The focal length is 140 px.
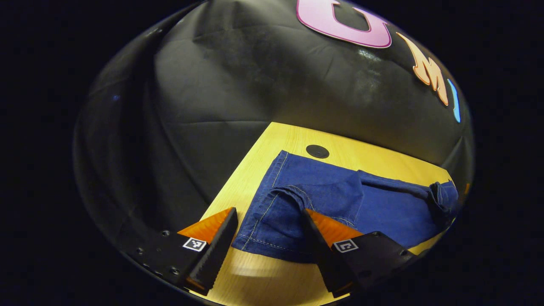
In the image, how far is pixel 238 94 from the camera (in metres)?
0.34

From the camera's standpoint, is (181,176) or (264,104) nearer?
(264,104)

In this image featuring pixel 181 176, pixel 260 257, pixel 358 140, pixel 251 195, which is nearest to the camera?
pixel 260 257

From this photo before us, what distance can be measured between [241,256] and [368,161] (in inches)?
14.32

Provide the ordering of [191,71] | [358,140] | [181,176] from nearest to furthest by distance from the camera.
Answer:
[191,71], [358,140], [181,176]

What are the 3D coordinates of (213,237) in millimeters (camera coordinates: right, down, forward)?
(-45, 72, 81)

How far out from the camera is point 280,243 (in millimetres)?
116

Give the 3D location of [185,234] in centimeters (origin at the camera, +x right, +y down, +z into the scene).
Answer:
(-6.9, 7.2, 7.5)

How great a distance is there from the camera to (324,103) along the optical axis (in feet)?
1.08

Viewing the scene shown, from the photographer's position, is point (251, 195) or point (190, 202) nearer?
point (251, 195)

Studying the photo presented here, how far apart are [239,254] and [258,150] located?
8.86 inches

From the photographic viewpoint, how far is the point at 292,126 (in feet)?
1.31

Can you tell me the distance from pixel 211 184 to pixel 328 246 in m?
0.52

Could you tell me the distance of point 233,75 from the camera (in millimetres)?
307

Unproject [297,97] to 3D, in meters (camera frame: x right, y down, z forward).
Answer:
(0.070, -0.182, 0.334)

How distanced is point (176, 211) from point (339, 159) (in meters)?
0.62

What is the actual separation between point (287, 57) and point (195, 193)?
0.64m

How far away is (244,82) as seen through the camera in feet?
1.05

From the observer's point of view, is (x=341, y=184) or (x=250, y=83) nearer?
(x=341, y=184)

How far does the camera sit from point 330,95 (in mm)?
310

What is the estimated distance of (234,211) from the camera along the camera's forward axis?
5.26 inches

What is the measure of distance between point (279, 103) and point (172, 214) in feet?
2.04

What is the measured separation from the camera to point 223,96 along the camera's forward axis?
0.34m
